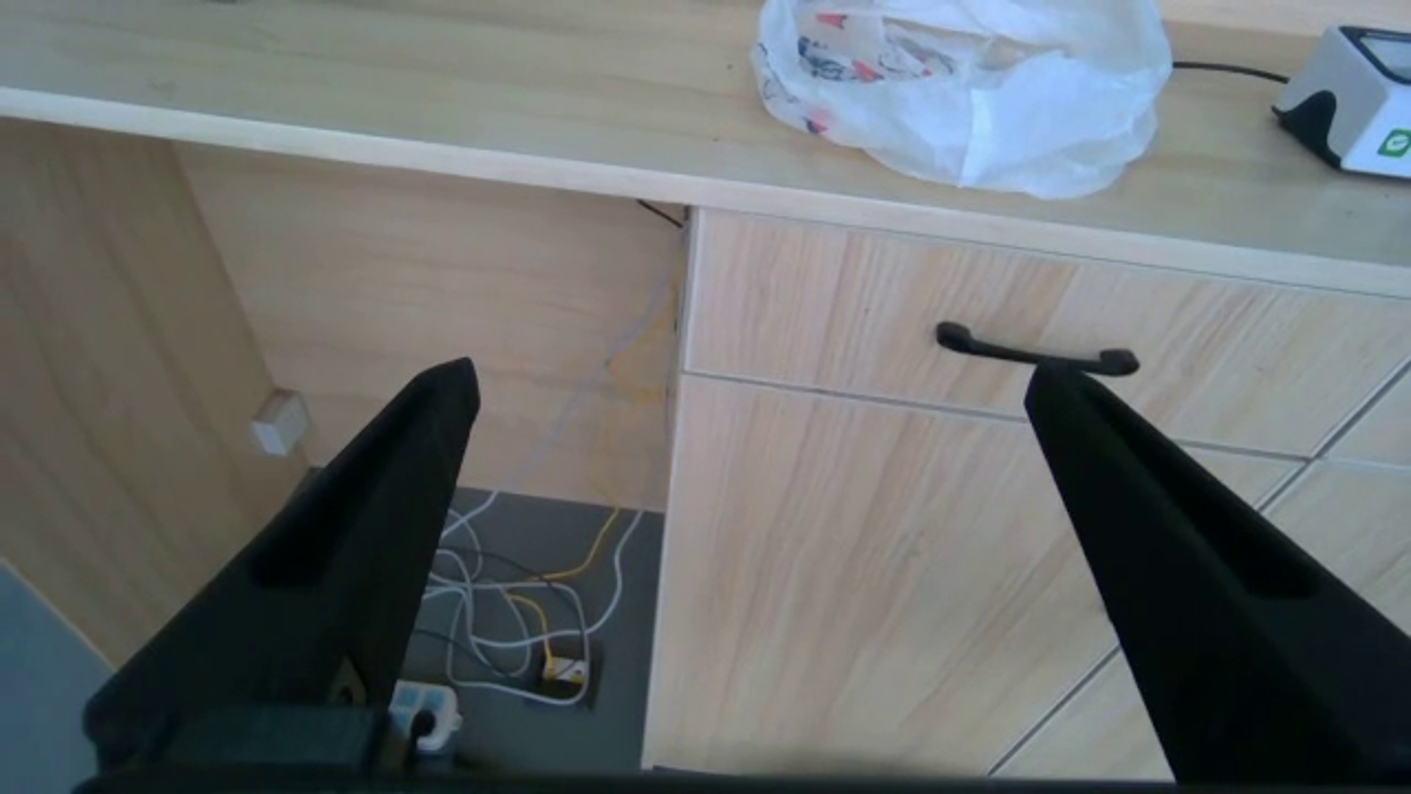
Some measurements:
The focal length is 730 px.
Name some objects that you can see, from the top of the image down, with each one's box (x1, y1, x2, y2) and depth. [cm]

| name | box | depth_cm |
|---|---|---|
| white plastic bag | [754, 0, 1171, 198] | 36.7 |
| wooden cabinet | [0, 119, 306, 664] | 91.4 |
| wooden cabinet | [688, 212, 1411, 454] | 44.0 |
| wooden cabinet | [644, 375, 1113, 774] | 63.7 |
| wooden cabinet | [999, 463, 1411, 779] | 52.8 |
| white power adapter | [388, 679, 463, 754] | 103.8 |

